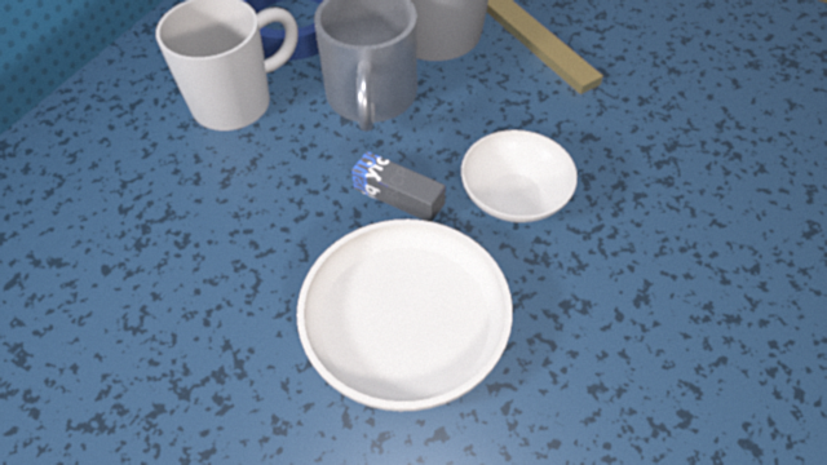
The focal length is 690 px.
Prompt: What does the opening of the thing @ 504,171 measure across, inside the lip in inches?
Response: 3.1 inches.

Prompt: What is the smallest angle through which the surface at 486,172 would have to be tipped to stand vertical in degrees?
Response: 54°.

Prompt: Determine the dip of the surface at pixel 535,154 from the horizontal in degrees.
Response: 46°.

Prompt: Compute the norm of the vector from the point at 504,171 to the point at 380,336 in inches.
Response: 6.5 inches.

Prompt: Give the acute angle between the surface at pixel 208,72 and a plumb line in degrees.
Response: 3°.

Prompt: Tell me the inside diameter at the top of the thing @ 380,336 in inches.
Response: 5.0 inches.

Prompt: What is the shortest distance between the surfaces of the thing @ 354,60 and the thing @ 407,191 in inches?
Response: 0.7 inches.

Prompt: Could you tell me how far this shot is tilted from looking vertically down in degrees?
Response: 36°.

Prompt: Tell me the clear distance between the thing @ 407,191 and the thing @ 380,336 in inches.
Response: 0.5 inches.

